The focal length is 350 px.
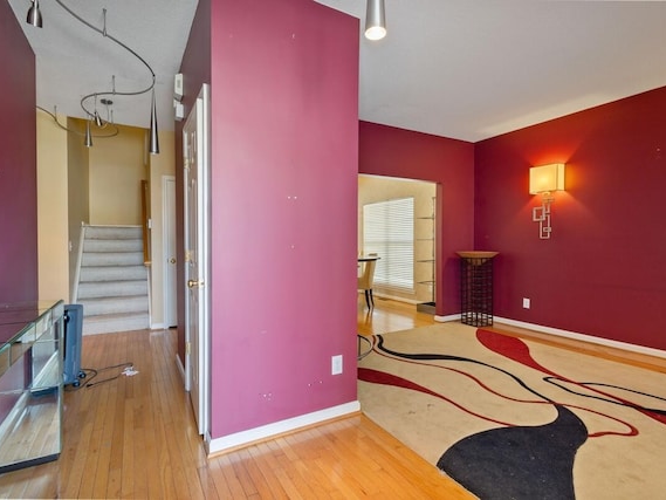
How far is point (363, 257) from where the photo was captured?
7.52 meters

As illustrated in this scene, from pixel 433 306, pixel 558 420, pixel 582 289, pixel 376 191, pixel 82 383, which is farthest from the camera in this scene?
pixel 376 191

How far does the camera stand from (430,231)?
6179mm

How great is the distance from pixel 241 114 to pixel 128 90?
233 cm

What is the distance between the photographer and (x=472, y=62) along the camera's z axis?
9.81 feet

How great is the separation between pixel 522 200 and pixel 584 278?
122 cm

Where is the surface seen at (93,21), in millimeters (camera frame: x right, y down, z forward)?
(-1676, -1592, 2359)

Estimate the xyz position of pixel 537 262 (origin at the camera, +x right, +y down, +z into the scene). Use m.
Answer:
(2.65, 0.17, 4.55)

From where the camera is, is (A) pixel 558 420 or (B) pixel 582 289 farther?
(B) pixel 582 289

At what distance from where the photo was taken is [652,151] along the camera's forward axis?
3599mm

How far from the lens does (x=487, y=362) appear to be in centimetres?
338

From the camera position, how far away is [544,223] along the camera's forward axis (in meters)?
4.47

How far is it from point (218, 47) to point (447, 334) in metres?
3.90

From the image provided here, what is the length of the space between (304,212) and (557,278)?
3.71m

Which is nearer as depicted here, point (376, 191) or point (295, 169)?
point (295, 169)

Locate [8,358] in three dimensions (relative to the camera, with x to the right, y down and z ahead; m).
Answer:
(-1.17, 0.39, 1.21)

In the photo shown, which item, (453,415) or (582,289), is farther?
(582,289)

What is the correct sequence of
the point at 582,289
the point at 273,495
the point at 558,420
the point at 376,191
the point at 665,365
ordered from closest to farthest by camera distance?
the point at 273,495 → the point at 558,420 → the point at 665,365 → the point at 582,289 → the point at 376,191

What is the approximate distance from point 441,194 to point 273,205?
3584 millimetres

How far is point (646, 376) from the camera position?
308 centimetres

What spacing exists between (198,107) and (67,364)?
2249mm

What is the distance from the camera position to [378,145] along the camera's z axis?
4492 millimetres

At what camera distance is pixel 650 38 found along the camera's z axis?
8.70 feet
